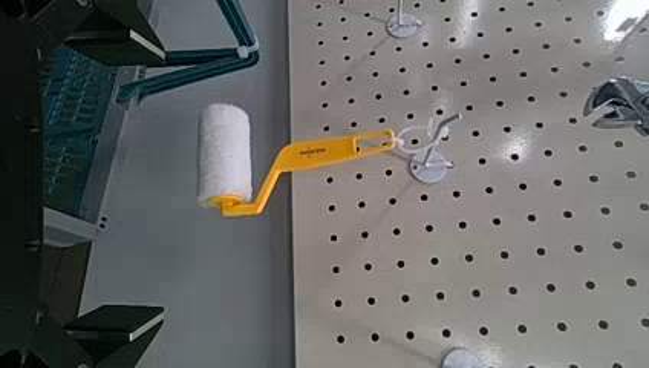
camera to the surface at column 207, row 89 distance pls
a: 99 centimeters
b: 66 centimeters
c: 44 centimeters
d: 29 centimeters
c: 44 centimeters
Between the surface at column 308, row 85 and the surface at column 302, row 163, what's closest to the camera?
a: the surface at column 302, row 163
b: the surface at column 308, row 85
a: the surface at column 302, row 163
Tell me the distance between the camera and the surface at column 334, row 341.
a: 51 centimeters
b: 28 centimeters
b: 28 centimeters
Which has more distance from the camera: the surface at column 551, row 301 or the surface at column 452, row 83?
a: the surface at column 551, row 301
b: the surface at column 452, row 83
b: the surface at column 452, row 83
From this vantage point, how far off is the surface at column 565, row 174?
a: 53 centimeters
b: 29 centimeters
c: 16 centimeters
b: 29 centimeters
distance from the surface at column 308, row 85 to the surface at column 565, row 174?
a: 27 centimeters
b: 74 centimeters
c: 45 centimeters
d: 124 centimeters
a: 27 centimeters
Distance of the surface at column 207, row 89 relative to the surface at column 302, row 163?
a: 17 centimeters
b: 25 centimeters
c: 8 centimeters
d: 12 centimeters
b: 25 centimeters
distance from the surface at column 334, row 341 to the surface at column 452, row 83?
a: 47 centimeters
b: 27 centimeters
b: 27 centimeters
